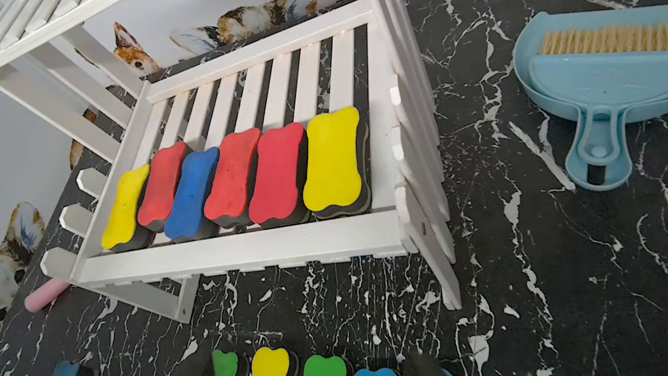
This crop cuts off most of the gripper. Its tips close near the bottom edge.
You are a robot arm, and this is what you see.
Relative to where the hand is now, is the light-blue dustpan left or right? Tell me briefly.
right

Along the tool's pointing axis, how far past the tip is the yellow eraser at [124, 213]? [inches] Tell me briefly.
I'd say 8.1 inches.

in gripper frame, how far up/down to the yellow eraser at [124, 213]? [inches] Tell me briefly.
Move the gripper 3.9 inches down.

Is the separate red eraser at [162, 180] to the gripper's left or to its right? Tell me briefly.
Left, as far as I can tell.

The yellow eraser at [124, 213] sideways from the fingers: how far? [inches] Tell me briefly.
For the yellow eraser at [124, 213]: 6.2 inches to the left.

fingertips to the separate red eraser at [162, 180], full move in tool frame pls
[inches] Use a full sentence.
Move 4.9 inches to the left, 2.9 inches down and 8.4 inches forward.

